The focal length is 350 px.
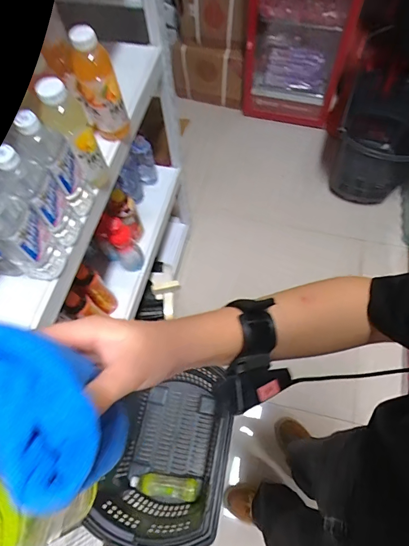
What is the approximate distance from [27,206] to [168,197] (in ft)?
2.781

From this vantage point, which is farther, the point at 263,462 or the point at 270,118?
the point at 270,118

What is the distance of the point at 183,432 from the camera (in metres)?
1.324

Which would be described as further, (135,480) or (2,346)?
(135,480)

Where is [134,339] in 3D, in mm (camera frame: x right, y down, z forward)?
(-51, 48, 257)

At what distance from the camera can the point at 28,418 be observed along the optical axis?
0.180 meters

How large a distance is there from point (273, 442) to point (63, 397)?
1269 mm

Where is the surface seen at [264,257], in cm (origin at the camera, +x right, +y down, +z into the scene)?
(31.3, -8.0, 183.2)

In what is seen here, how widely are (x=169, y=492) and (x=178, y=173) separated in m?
1.083

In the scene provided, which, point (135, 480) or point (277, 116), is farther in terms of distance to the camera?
point (277, 116)

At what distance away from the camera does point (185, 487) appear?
1.165 metres

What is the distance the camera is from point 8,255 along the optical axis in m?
0.533

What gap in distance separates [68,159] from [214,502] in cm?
86.1

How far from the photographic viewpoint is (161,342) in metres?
0.272

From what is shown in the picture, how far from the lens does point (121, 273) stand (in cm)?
109.1

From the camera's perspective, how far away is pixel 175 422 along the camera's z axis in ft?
4.345

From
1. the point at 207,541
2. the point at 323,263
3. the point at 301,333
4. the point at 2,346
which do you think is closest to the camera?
the point at 2,346

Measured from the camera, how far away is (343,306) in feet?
1.114

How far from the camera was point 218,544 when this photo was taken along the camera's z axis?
3.797 ft

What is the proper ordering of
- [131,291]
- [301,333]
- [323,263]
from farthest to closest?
1. [323,263]
2. [131,291]
3. [301,333]

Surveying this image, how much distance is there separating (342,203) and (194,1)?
48.22 inches

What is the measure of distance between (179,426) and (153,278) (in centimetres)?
56.2

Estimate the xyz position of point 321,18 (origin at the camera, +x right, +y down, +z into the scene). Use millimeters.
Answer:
(578, -1255, 1747)
